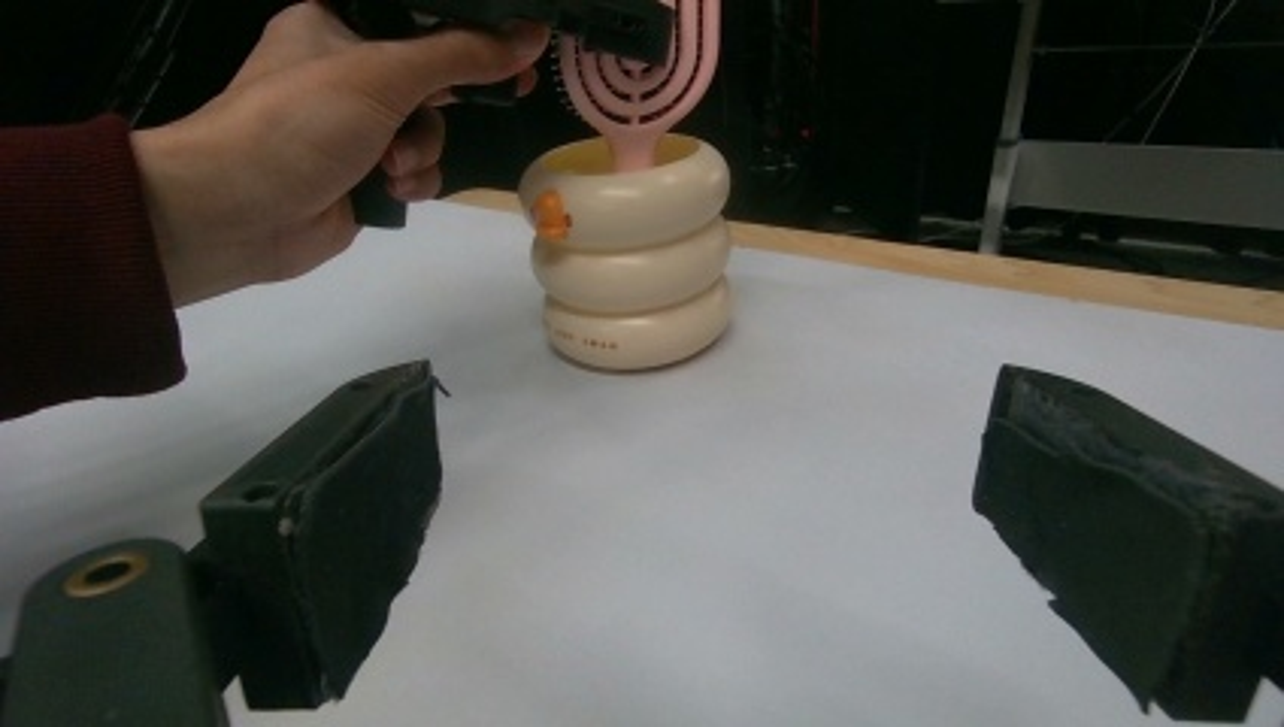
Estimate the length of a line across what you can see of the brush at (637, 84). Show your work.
True size ≈ 6.4 cm
Edges: (564, 84), (707, 84)
Apparent size = 707 − 564 = 143 px
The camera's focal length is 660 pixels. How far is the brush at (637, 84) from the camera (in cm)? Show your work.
Distance from the camera = focal length × true size ÷ apparent size = 660 × 6.4 ÷ 143 = 29.5 cm
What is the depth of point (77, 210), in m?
0.183
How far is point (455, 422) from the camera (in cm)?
31.1
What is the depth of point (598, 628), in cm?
20.6
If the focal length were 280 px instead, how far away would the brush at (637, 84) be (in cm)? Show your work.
Distance from the camera = focal length × true size ÷ apparent size = 280 × 6.4 ÷ 143 = 12.5 cm
